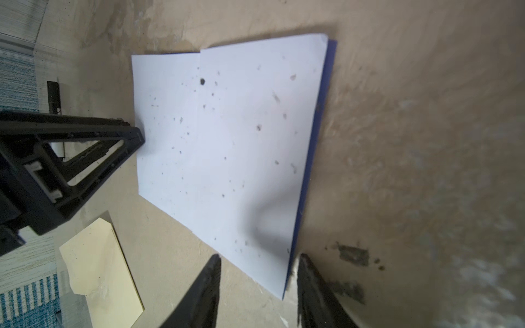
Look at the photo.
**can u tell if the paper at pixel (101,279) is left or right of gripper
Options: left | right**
left

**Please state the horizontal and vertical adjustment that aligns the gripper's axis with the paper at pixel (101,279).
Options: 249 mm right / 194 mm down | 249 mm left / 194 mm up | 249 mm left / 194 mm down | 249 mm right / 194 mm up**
249 mm left / 194 mm down

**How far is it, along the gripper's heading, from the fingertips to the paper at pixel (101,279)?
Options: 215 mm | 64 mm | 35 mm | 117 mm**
117 mm

